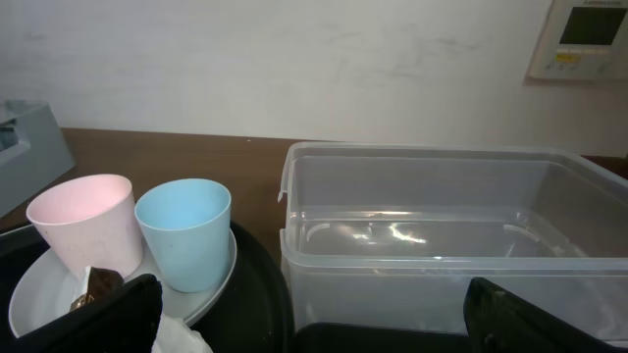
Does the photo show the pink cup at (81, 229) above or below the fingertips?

above

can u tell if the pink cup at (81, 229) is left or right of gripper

left

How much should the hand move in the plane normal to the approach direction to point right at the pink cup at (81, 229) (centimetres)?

left by 18.1 centimetres; down by 7.1 centimetres

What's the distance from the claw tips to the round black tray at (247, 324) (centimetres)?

20.4 centimetres

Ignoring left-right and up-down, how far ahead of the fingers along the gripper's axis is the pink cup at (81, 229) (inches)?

5.3 inches

